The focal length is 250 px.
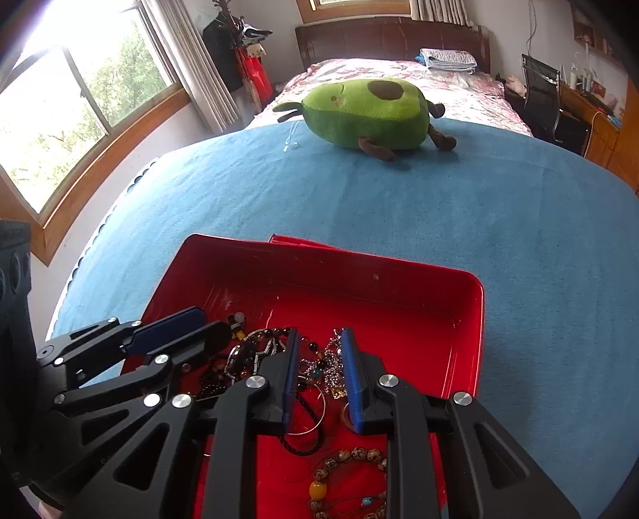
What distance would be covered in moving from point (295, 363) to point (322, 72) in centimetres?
223.6

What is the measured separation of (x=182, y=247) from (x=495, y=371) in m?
0.29

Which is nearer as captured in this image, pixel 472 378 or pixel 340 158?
pixel 472 378

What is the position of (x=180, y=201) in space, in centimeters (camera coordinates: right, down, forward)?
(-25.3, -13.0, 38.4)

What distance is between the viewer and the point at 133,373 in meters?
0.08

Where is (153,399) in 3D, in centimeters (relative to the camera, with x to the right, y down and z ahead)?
(-6.1, 4.7, 6.6)

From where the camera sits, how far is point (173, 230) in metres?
0.34

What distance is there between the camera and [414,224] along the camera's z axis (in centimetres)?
23.5

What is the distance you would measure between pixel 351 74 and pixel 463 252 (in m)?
1.97

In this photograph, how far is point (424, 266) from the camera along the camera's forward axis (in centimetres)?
13.9

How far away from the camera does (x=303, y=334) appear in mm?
206

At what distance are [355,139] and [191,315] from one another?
0.948ft

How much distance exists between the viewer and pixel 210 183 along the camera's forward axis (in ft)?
1.26

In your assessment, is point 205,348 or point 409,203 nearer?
point 205,348

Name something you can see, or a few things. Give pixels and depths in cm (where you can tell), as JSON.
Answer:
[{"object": "red tray", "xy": [475, 319], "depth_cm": 12.4}, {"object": "silver chain", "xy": [334, 371]}, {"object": "green avocado plush", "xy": [368, 113], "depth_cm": 25.9}, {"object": "blue blanket", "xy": [519, 239], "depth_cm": 19.4}, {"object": "brown bead bracelet", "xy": [348, 475]}]

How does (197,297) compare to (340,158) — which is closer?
(197,297)

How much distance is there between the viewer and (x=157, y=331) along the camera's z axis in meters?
0.12

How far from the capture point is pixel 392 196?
26.2cm
